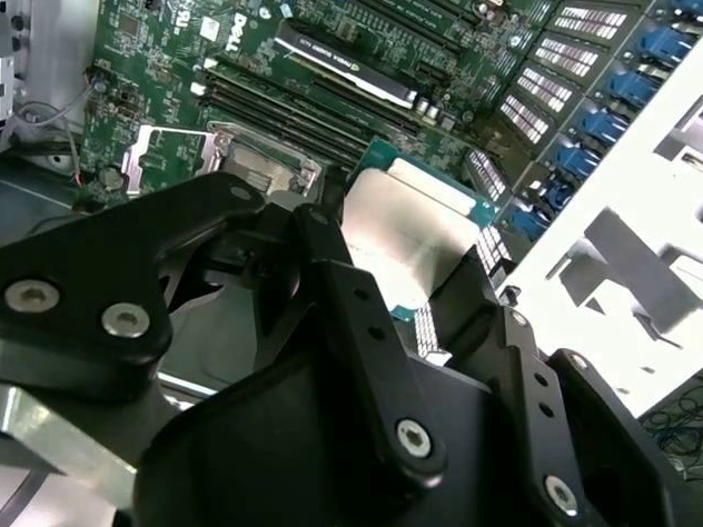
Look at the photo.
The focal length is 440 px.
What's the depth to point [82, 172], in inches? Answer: That's 14 inches.
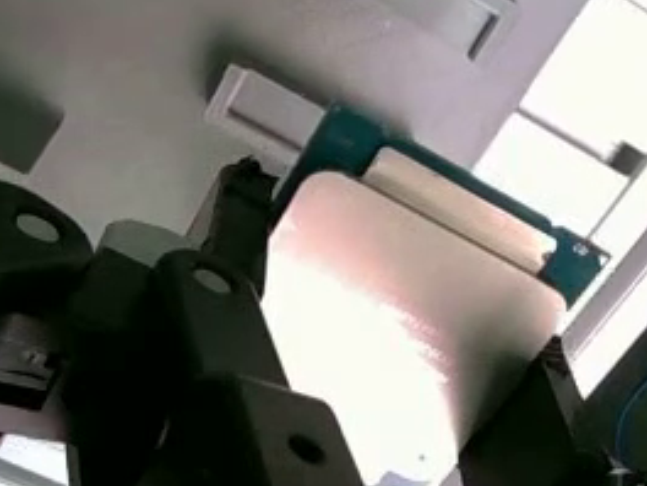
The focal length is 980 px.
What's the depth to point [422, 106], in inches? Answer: That's 11 inches.
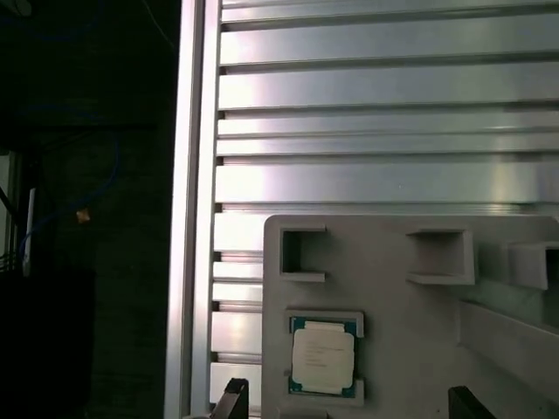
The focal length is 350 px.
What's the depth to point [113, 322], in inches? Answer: That's 47 inches.
